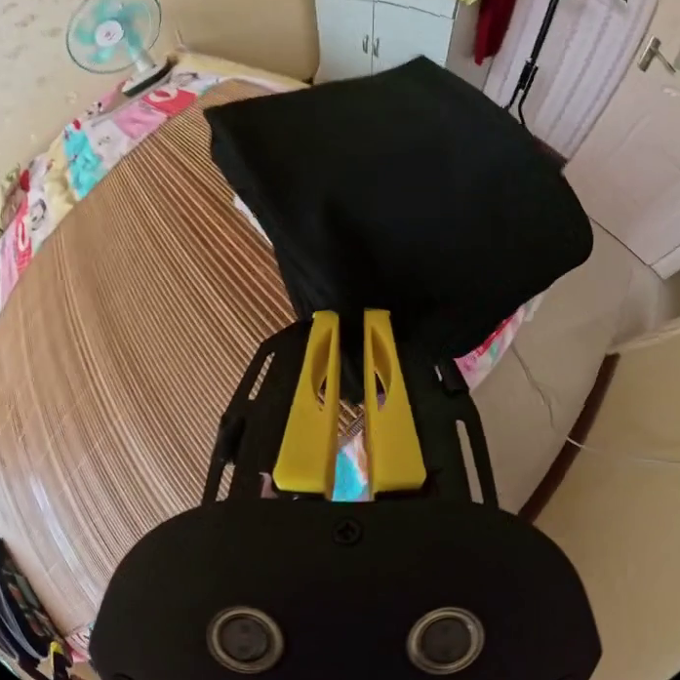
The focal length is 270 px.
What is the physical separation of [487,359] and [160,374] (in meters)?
0.413

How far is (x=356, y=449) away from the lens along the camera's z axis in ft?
0.911

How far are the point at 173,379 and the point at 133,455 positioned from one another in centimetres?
12.6

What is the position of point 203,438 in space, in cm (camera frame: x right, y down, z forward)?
(-16.3, 11.9, 29.5)

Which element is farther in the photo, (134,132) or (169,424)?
(134,132)

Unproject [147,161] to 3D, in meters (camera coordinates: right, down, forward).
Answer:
(-0.405, -0.361, 0.411)

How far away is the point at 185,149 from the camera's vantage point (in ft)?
1.327

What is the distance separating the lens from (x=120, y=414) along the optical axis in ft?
1.000

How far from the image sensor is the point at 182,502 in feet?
0.904

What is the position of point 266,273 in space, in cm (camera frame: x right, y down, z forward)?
(-9.3, -8.3, 33.2)

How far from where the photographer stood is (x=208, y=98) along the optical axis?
1.450ft

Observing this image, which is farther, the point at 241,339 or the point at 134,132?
the point at 134,132

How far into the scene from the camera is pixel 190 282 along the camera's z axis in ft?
1.115

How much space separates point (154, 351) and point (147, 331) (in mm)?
33

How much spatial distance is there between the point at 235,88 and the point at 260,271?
52.4 centimetres

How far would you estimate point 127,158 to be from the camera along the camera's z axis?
0.424 meters

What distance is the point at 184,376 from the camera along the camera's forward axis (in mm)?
313

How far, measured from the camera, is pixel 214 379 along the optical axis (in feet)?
1.015

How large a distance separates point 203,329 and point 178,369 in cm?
6.2

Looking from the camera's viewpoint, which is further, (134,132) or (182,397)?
(134,132)

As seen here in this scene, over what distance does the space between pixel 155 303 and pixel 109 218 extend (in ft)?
0.864
